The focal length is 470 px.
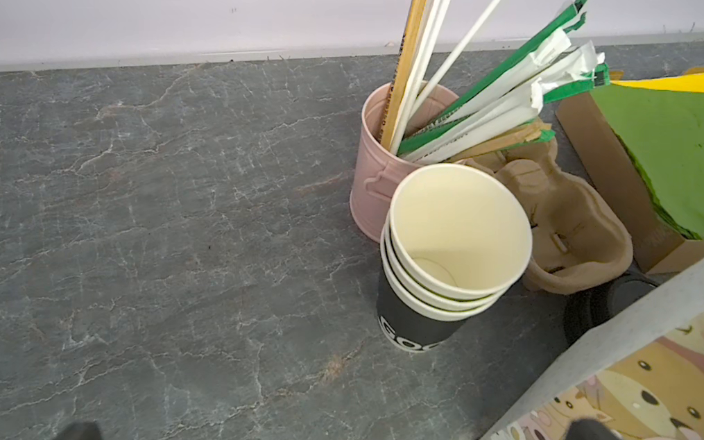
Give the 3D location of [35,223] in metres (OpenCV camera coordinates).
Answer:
(-0.297, 0.003, 0.421)

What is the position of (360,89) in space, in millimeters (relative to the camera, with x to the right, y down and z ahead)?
(9, -148, 557)

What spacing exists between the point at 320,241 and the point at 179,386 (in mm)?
166

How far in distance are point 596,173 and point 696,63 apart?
302 millimetres

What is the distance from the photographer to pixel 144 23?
539 millimetres

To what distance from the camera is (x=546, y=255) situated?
0.452 meters

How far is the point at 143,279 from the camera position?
40.5 centimetres

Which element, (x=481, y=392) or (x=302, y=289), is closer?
(x=481, y=392)

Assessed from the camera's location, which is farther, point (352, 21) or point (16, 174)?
point (352, 21)

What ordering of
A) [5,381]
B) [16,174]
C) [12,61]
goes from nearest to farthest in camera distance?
[5,381], [16,174], [12,61]

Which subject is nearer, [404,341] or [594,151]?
[404,341]

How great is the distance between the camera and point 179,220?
1.441ft

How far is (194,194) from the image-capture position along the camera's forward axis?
1.495ft

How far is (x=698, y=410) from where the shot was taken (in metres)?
0.170

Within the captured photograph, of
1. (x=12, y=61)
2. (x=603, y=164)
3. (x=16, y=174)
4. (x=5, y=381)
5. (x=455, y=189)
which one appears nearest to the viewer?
(x=455, y=189)

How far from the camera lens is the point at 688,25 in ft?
2.343

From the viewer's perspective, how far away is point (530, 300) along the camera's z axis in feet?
1.438

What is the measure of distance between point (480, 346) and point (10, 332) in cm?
38.8

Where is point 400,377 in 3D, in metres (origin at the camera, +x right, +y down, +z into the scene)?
(0.038, 0.117, 0.390)

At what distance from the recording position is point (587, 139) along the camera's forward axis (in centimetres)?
52.1

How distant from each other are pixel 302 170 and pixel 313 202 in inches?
1.55

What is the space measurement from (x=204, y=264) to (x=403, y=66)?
0.780ft

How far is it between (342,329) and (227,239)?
132 mm
